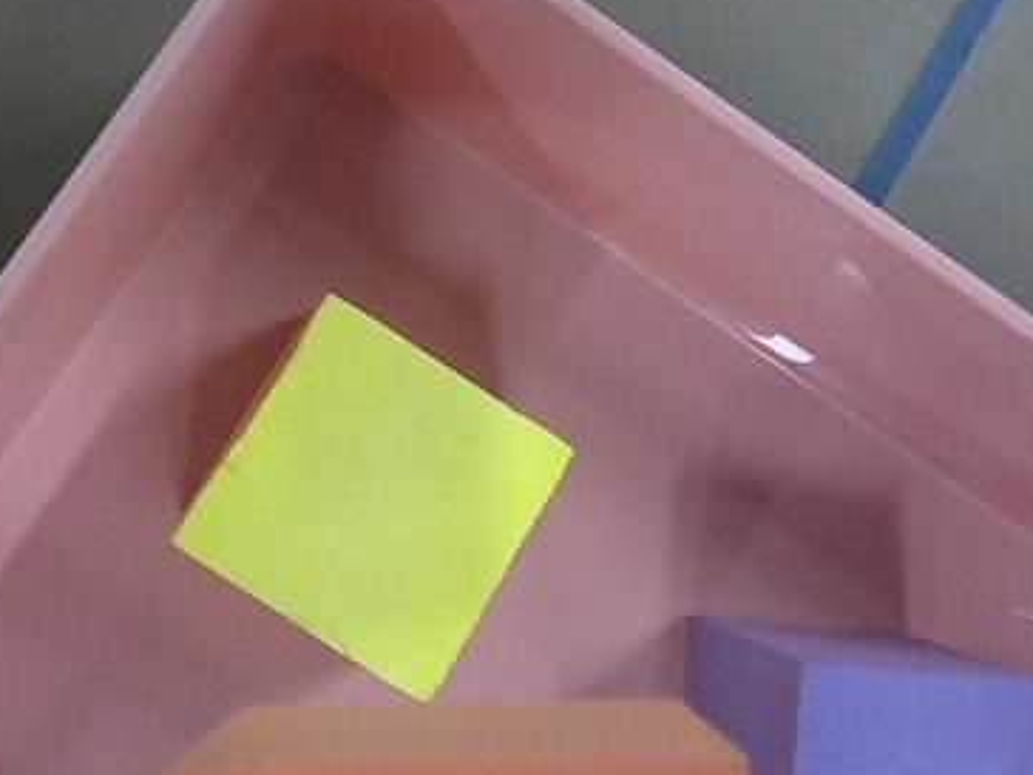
Prompt: To grasp the yellow cube, what opening width is needed in inches?
Response: About 2.5in across.

Prompt: Please report the distance between the lens and the yellow cube. Report lengths in inches.
Response: Around 10.7in.

